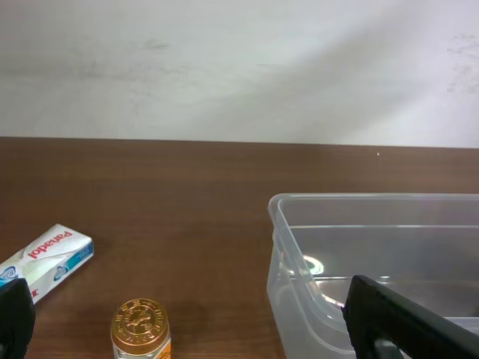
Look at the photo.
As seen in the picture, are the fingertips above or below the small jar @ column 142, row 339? Above.
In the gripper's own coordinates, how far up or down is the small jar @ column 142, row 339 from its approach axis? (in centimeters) Down by 11.7 centimeters.
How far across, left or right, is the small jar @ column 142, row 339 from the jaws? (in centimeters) Left by 3.3 centimeters.
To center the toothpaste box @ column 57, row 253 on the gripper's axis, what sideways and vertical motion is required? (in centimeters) Left by 13.1 centimeters and down by 12.9 centimeters.
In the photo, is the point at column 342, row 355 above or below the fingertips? Below.
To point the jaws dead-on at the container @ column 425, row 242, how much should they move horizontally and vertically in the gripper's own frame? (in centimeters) Right by 22.7 centimeters and down by 12.1 centimeters.
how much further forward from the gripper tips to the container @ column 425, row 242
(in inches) 7.3 inches.
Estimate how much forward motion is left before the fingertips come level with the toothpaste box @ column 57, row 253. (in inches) 7.0 inches.
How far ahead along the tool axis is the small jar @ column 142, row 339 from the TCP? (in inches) 3.0 inches.
